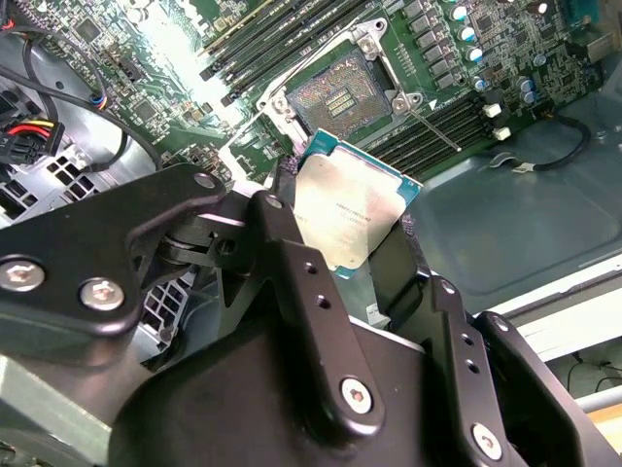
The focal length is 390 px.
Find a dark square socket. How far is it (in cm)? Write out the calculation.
Position in the image: (335, 96)
Edge pixels: (303, 122), (375, 79)
Span in pixels = sqrt((375 - 303)**2 + (122 - 79)**2) = 84 px
Real span ~ 5.8 cm
Distance = focal length * real span / span in pixels = 390 * 5.8 / 84 = 26.9 cm
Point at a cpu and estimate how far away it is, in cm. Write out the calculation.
Position in the image: (354, 209)
Edge pixels: (296, 181), (387, 234)
Span in pixels = sqrt((387 - 296)**2 + (234 - 181)**2) = 105 px
Real span ~ 4.2 cm
Distance = focal length * real span / span in pixels = 390 * 4.2 / 105 = 15.6 cm
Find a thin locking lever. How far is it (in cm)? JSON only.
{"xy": [446, 138], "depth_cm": 28.7}
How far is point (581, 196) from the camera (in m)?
0.213
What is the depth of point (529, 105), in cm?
27.5
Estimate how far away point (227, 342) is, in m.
0.071
